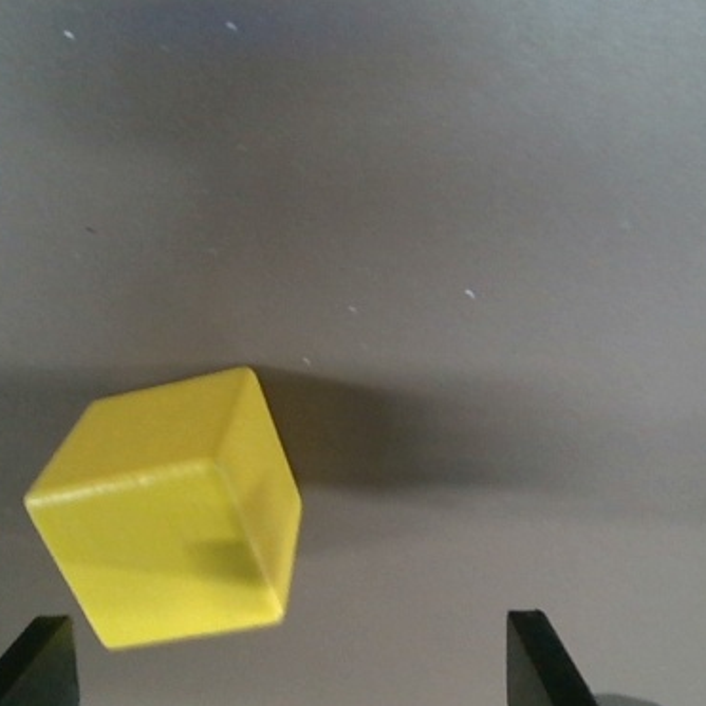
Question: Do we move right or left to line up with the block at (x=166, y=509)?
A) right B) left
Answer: B)

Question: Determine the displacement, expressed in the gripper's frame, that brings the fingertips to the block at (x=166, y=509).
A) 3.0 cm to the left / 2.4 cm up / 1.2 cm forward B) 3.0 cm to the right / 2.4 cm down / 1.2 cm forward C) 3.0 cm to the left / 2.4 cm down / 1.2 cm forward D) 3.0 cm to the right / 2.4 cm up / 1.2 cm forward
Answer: A)

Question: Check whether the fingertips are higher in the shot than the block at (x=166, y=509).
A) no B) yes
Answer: A)

